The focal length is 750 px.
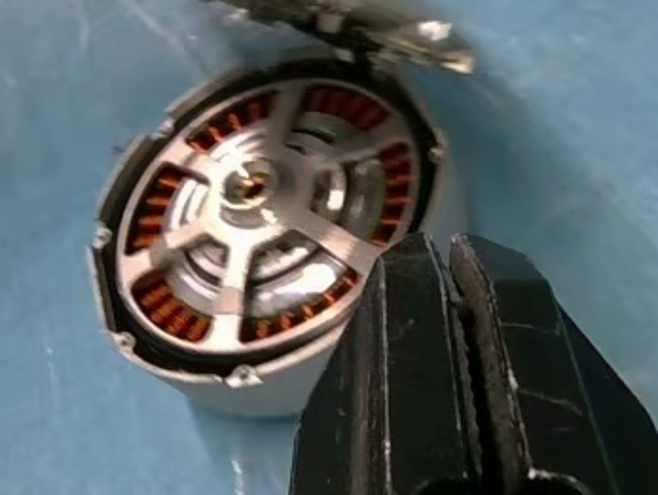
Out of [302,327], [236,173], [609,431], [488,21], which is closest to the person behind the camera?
[609,431]

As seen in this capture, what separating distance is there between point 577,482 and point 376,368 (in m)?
0.020

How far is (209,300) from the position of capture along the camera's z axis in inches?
6.67

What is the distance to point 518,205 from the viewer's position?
7.20 inches

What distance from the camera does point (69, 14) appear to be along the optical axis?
308 millimetres

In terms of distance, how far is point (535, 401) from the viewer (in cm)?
6.5

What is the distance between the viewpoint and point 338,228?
164 mm

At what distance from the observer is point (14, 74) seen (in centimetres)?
29.9

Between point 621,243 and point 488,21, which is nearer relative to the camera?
point 621,243

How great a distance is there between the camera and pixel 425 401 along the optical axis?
66mm

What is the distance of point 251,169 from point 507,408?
12.4cm

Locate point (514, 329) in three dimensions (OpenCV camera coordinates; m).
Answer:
(0.018, 0.008, 0.072)

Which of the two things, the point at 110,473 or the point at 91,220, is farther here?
the point at 91,220

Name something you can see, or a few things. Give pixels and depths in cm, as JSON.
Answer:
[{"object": "silvery spoked rotor", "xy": [255, 228], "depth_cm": 17.2}]

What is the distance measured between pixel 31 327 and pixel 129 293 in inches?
2.32

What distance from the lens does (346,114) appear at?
18.1 centimetres

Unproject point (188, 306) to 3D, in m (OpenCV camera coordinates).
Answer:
(-0.031, 0.013, 0.171)

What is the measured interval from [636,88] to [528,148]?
0.106 ft
